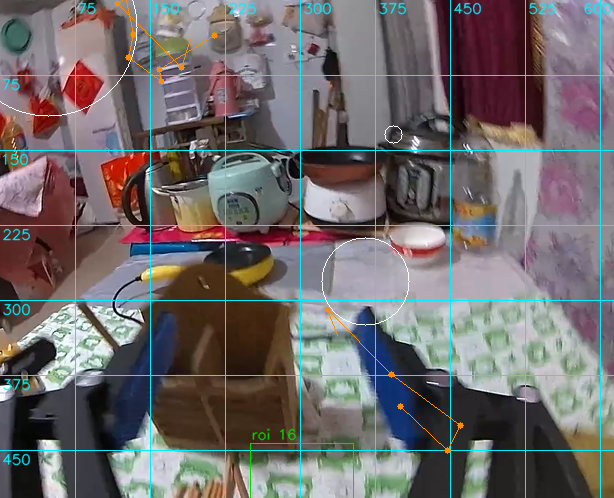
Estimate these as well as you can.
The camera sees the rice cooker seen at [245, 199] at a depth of 806mm.
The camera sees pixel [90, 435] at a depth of 58mm.
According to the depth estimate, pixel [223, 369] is 292mm from the camera.
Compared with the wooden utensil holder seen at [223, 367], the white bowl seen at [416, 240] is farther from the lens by 349mm.
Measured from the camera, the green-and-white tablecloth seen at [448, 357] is 387mm away.
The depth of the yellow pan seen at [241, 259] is 670mm.
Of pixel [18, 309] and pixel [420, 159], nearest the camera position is pixel [420, 159].
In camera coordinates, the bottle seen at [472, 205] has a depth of 615mm.
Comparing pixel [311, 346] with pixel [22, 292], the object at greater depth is pixel [22, 292].
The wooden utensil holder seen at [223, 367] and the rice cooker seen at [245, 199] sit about 573mm from each other.
